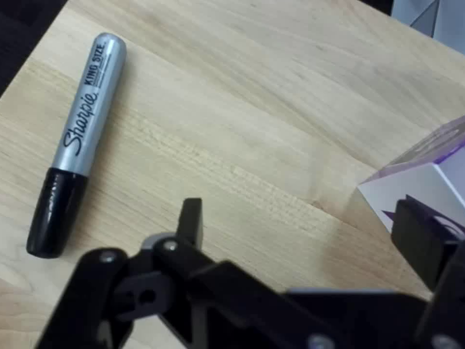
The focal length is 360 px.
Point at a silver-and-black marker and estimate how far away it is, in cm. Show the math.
Location: (63, 188)
Endpoints: (41, 257), (114, 35)
Apparent span = √((114 - 41)² + (257 - 35)²) = 234 px
Physical span ≈ 13.8 cm
Distance from the camera = focal length · physical span / apparent span = 360 · 13.8 / 234 = 21.2 cm
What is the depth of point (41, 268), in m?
0.213
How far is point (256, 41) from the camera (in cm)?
24.6
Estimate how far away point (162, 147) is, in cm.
23.0
